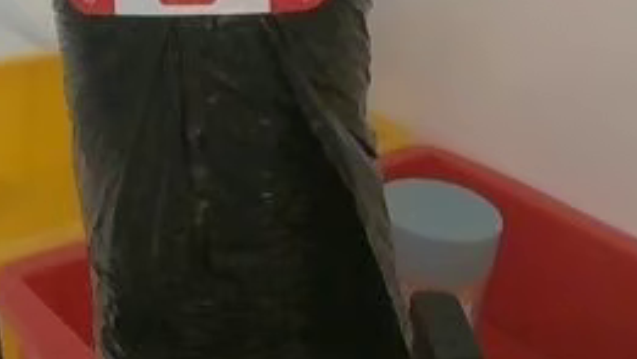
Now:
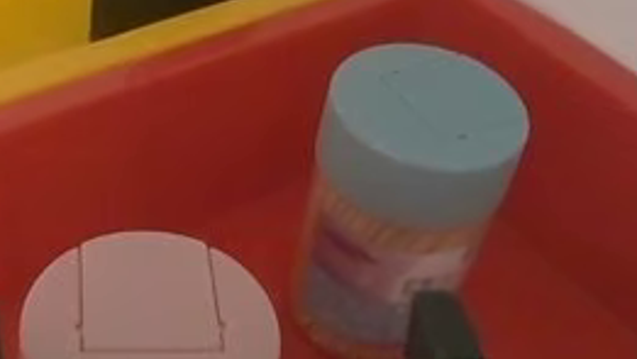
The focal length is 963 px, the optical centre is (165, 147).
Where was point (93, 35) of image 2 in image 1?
hidden
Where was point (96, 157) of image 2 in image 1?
hidden
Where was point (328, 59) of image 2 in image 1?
hidden
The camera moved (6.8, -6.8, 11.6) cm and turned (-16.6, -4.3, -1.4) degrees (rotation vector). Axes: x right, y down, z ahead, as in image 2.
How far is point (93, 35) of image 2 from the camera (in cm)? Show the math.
Same point in image 1: hidden, so can't triangulate
Depth ≈ 36.5 cm
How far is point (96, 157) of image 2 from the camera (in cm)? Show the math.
Same point in image 1: hidden, so can't triangulate
Depth ≈ 25.9 cm
